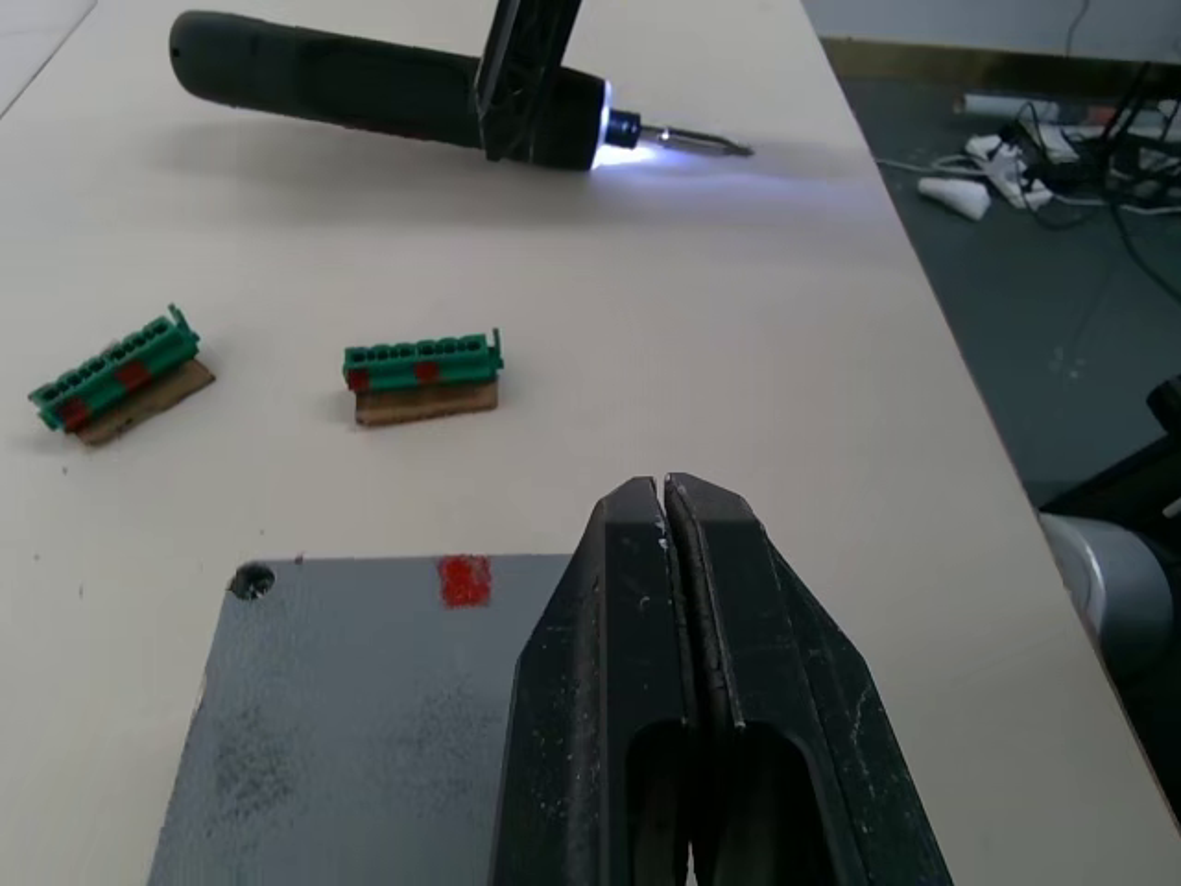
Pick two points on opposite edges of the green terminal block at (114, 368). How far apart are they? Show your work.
Actual span ≈ 1.3 cm
Edges: (103, 351), (129, 392)
Span in the image = √((129 − 103)² + (392 − 351)²) = 49 px
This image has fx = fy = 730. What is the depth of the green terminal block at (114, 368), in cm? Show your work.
Distance from the camera = focal length × actual span ÷ span in the image = 730 × 1.3 ÷ 49 = 19.4 cm
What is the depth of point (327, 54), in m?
0.261
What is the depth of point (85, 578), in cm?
18.0
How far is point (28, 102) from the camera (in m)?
0.307
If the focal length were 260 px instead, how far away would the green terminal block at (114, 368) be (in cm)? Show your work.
Distance from the camera = focal length × actual span ÷ span in the image = 260 × 1.3 ÷ 49 = 6.9 cm
